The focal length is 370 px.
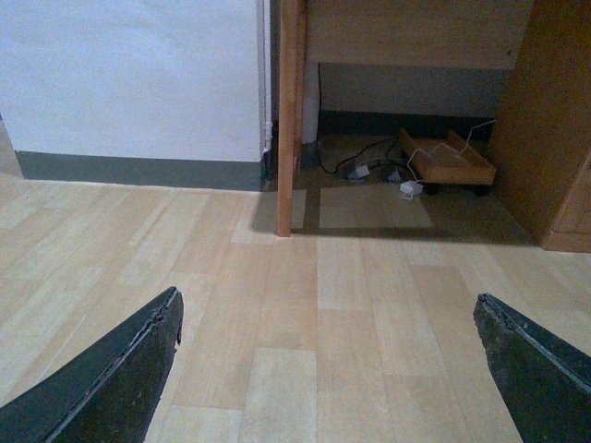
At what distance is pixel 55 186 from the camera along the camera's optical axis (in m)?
1.286

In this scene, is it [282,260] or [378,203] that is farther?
[378,203]

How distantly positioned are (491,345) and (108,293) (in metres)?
0.902

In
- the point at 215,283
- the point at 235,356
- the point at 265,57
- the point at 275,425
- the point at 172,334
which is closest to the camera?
the point at 172,334

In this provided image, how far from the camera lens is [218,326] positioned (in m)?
0.772

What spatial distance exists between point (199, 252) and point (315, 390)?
50.4 centimetres

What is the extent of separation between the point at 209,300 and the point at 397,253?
20.55 inches

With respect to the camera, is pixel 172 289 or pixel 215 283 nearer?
pixel 172 289

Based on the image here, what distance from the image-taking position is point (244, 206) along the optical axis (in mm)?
1222

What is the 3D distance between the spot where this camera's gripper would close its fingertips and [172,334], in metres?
0.041

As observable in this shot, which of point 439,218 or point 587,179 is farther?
point 439,218

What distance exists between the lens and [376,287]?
2.923 ft

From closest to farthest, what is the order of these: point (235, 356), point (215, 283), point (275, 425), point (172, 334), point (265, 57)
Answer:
1. point (172, 334)
2. point (275, 425)
3. point (235, 356)
4. point (215, 283)
5. point (265, 57)

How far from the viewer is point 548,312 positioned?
83.3cm

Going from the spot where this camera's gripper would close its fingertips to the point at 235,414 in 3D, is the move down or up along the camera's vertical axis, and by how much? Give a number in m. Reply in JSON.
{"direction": "down", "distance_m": 0.290}

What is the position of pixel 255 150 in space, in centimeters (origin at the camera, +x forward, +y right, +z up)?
(121.3, -13.1, 24.9)

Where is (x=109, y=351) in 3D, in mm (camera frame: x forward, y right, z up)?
(73, -37, -25)

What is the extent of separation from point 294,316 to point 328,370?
15.4 centimetres

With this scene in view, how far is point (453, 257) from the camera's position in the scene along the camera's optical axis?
1015 millimetres

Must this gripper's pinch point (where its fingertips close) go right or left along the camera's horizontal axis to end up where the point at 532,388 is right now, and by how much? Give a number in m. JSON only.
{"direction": "right", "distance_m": 0.043}

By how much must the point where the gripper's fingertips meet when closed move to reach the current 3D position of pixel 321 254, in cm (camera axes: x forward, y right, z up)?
(90.3, 6.4, -5.3)

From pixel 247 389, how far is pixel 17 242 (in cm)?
80.8

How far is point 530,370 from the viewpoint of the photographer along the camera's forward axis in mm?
80

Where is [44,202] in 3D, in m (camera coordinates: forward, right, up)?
(1.186, -0.813, 0.079)

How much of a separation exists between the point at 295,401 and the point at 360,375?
5.16 inches

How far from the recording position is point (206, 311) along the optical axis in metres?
0.809

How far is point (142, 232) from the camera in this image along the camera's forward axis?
1.068 metres
